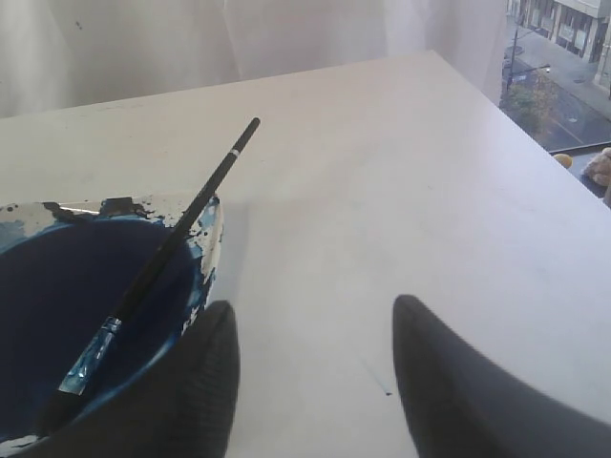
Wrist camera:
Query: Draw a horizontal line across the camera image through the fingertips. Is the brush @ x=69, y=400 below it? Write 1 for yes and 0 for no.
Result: 1.
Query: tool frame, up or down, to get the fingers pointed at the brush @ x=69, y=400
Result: Down.
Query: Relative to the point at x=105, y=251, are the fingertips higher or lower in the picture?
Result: Lower.
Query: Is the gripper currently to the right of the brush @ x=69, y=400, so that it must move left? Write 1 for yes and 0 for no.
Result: 1
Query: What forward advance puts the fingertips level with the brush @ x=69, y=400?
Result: Around 0.127 meters.
